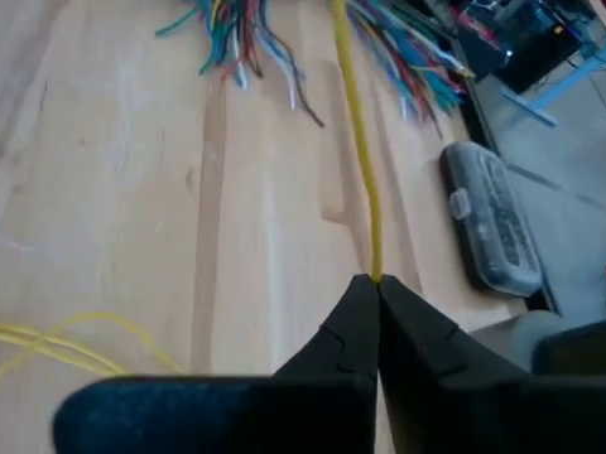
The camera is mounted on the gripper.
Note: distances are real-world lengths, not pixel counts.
Input: Compute the norm of the vector from pixel column 559, row 105 to pixel column 32, row 235. Reply in plain English.
Output: ~3.83 m
Input: Quick one: depth of pixel column 508, row 217? Reply in plain English.
Output: Somewhere near 0.36 m.
Input: Looking at this photo, what's the depth of pixel column 498, row 93? Reply in plain English.
Output: Maybe 2.62 m.
Input: How far off is pixel column 32, row 235 from whoever took this picture? Reply in plain English.
Output: About 0.19 m from the camera.
